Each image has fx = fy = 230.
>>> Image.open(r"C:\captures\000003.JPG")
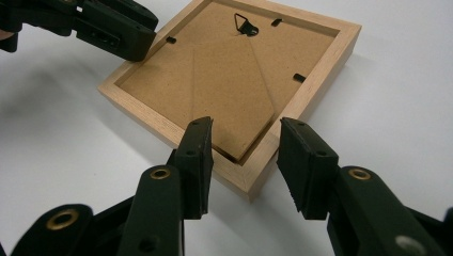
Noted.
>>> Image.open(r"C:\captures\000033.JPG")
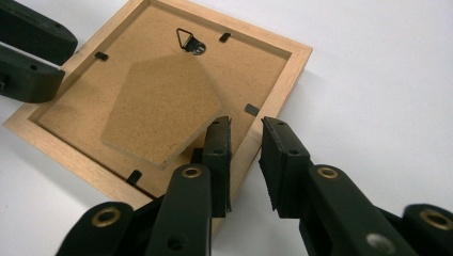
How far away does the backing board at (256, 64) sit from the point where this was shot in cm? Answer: 11.8 cm.
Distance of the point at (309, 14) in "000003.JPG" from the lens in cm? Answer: 14.8 cm.
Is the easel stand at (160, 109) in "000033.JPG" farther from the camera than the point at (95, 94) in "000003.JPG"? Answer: No.
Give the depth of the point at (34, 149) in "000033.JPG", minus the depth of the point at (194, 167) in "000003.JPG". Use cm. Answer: 7.6 cm.
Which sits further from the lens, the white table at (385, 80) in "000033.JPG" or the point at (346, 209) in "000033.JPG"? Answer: The white table at (385, 80) in "000033.JPG".
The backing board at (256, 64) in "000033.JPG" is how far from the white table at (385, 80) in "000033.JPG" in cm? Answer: 10.5 cm.
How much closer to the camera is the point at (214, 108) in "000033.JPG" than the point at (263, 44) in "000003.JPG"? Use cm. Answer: 5.8 cm.
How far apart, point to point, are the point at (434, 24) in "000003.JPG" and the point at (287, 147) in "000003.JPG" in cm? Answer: 17.1 cm.
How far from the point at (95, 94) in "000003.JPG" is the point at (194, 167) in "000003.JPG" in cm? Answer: 16.0 cm.
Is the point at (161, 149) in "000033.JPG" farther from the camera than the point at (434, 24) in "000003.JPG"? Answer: No.
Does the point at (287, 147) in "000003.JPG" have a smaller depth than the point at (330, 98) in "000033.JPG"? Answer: Yes.
